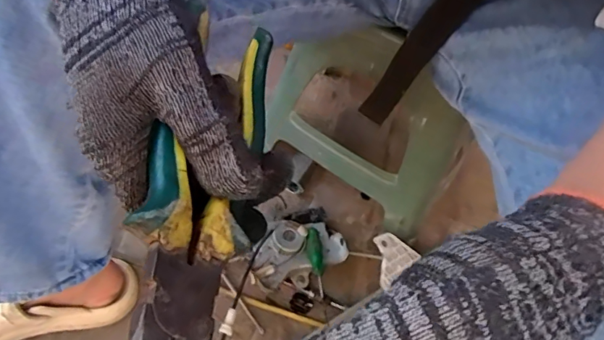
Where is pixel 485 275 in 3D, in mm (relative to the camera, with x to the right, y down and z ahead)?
(60, 34, 167)

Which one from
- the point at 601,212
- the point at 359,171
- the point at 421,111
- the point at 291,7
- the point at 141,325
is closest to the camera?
the point at 141,325

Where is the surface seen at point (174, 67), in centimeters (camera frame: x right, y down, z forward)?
(-5.0, -4.0, 17.4)

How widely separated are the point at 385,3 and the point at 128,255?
1.589 feet

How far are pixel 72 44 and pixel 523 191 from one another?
305mm

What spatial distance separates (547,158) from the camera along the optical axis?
32.0 cm

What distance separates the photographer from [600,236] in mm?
180

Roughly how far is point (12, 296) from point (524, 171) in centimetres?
47.7

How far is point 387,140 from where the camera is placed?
2.881 ft

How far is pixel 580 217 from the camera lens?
0.185 meters

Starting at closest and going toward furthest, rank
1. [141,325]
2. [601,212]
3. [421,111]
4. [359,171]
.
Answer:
1. [141,325]
2. [601,212]
3. [421,111]
4. [359,171]

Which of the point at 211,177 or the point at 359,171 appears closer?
the point at 211,177

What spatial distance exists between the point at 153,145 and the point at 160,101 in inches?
0.84

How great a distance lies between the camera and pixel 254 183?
19.1 cm

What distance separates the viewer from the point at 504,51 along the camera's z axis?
391 millimetres

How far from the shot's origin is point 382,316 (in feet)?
0.547

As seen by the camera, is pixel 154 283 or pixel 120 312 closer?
pixel 154 283

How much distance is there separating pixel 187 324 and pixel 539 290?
122 millimetres

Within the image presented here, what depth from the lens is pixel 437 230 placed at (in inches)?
31.68

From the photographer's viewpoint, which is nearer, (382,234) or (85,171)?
(85,171)

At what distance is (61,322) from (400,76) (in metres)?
0.502

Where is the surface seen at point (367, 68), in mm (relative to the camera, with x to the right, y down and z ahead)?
(79, -128, 584)

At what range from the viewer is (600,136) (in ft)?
0.805
